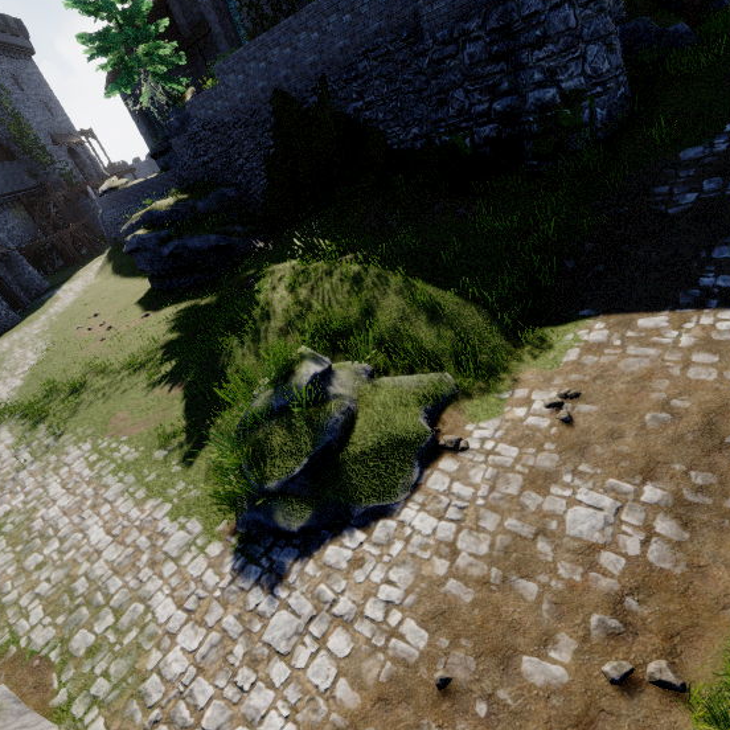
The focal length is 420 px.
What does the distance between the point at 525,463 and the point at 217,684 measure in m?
4.74

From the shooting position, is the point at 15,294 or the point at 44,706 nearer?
the point at 44,706

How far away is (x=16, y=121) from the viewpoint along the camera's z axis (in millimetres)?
43300

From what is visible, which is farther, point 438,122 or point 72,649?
point 438,122

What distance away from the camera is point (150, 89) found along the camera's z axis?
22166mm

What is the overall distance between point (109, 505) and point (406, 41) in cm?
1490

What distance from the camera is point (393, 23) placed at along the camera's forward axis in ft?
42.2

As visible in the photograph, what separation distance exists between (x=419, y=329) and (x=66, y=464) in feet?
30.2

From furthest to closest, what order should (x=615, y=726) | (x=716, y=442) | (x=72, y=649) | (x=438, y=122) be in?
(x=438, y=122) > (x=72, y=649) > (x=716, y=442) > (x=615, y=726)

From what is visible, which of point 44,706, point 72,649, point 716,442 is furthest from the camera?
point 72,649

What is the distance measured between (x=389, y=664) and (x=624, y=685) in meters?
2.24

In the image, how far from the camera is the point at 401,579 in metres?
5.33

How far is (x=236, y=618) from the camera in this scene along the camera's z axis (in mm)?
5631

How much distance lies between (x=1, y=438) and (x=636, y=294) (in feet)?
56.9

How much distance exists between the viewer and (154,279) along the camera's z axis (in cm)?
2237

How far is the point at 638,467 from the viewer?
527 cm

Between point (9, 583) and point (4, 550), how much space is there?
1.19 meters

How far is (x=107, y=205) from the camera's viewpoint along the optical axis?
32.0 meters

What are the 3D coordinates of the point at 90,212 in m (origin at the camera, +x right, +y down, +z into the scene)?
(-30.95, -17.22, 47.51)

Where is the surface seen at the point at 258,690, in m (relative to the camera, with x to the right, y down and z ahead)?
(-1.20, 3.68, 4.81)

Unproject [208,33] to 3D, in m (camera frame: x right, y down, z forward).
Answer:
(-9.80, -20.72, 26.27)

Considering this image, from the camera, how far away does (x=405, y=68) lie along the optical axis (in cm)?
1327

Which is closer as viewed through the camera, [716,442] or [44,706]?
[716,442]
